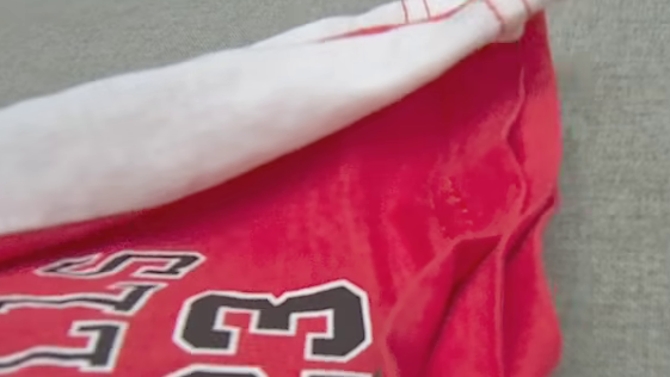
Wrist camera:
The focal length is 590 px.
Query: Let me know the depth of the surface at x=527, y=179.
Result: 0.104 m
Query: Compute the depth of the red fabric at pixel x=35, y=368 in camera coordinates.
Result: 0.099 m
Query: Hey, which is nearer the camera, the surface at x=377, y=301 or the surface at x=576, y=148?
Result: the surface at x=377, y=301
Query: So how far away from us is the surface at x=207, y=171 in this picture?
Result: 0.116 m
Query: quick check: the surface at x=102, y=49 or the surface at x=349, y=72 closer to cam?
Result: the surface at x=349, y=72
Query: In three-dimensional space, how far apart are the red fabric at pixel x=35, y=368 and the surface at x=102, y=49?
Result: 0.149 m
